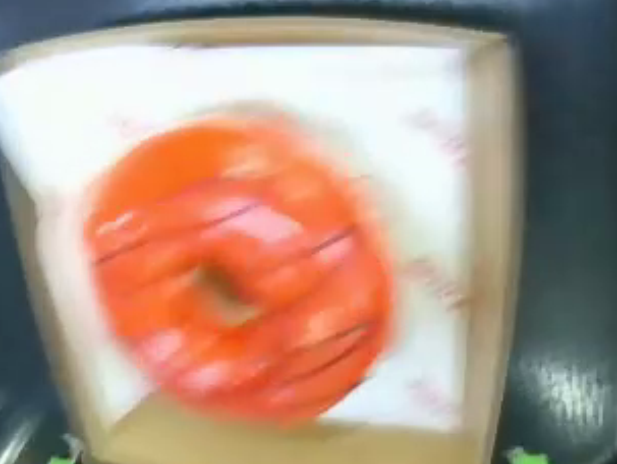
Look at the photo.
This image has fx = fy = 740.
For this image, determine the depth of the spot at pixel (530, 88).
19.1 centimeters.
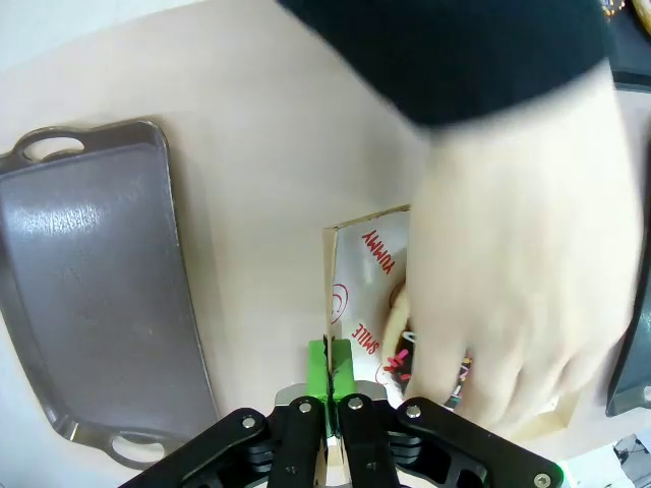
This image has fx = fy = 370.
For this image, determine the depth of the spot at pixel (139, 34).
26.7 centimeters.
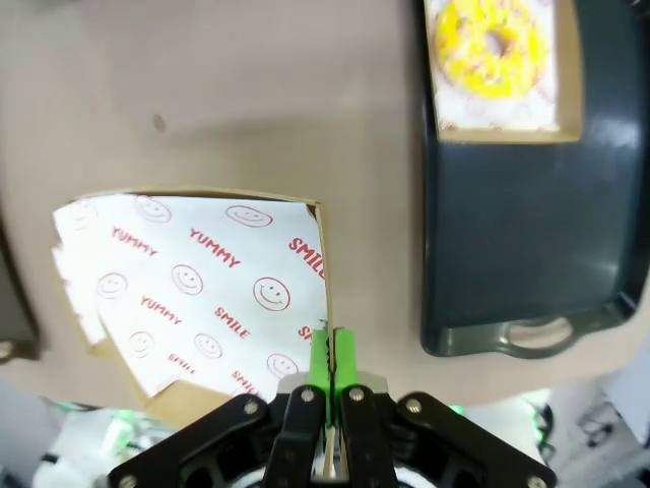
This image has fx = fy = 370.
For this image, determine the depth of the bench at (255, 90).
28.4 centimeters.
